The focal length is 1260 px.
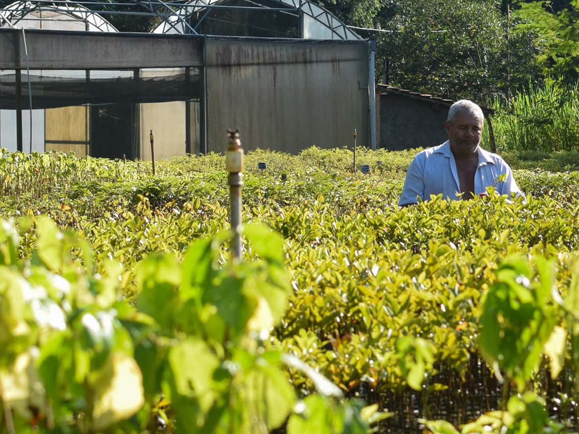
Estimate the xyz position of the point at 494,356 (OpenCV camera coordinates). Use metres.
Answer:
(0.36, 0.25, 2.22)

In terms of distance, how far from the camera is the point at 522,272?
219 cm

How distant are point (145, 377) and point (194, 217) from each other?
20.2 feet

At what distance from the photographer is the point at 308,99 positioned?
2256 centimetres

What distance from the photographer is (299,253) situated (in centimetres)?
543

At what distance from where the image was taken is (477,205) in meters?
6.65

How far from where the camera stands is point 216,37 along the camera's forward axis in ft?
69.1

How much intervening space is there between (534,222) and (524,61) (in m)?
24.7

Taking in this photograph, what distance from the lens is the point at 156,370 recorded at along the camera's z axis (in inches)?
66.7

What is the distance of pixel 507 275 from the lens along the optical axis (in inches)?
84.6

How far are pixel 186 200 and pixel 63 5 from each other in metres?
11.9

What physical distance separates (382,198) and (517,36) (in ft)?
68.4

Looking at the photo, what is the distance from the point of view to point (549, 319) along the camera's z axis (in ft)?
7.32

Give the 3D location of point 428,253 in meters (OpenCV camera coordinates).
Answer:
(0.60, 0.16, 5.43)

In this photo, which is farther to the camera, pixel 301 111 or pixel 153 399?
pixel 301 111

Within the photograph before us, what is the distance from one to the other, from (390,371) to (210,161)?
1293 centimetres

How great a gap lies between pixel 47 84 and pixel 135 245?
46.4ft

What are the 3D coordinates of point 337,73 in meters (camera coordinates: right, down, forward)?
(0.87, -2.58, 22.78)

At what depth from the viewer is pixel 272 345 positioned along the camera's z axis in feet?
12.6
